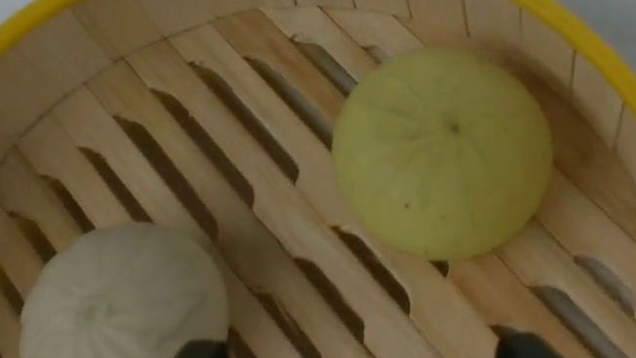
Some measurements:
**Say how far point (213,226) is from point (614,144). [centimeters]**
A straight line from point (213,226) to point (614,144) would be 11.6 centimeters long.

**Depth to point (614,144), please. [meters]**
Looking through the camera, point (614,144) is about 0.232 meters away.

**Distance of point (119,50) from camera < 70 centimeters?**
yes

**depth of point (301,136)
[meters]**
Point (301,136) has a depth from the camera of 0.270 meters.

